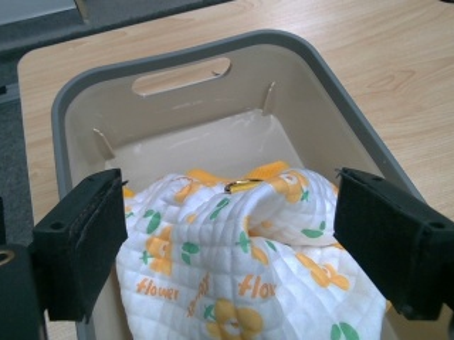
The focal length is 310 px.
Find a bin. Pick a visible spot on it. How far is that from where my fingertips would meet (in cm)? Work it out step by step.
Where the fingertips would meet: at (226, 187), depth ~ 11.2 cm
Bin: at (229, 105), depth ~ 29.3 cm
Ahead = object depth - fingertip depth = 29.3 - 11.2 = 18.1 cm
Right of the fingertips ~ 2.0 cm
Down from the fingertips ~ -6.8 cm
Straight-line distance = sqrt(ahead**2 + right**2 + down**2) = sqrt(18.1**2 + 2.0**2 + (-6.8)**2) = 19.4 cm
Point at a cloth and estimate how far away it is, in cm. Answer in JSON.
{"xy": [237, 271], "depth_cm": 12.6}
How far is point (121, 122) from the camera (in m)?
0.27
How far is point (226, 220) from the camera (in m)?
0.14
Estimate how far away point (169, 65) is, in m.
0.23
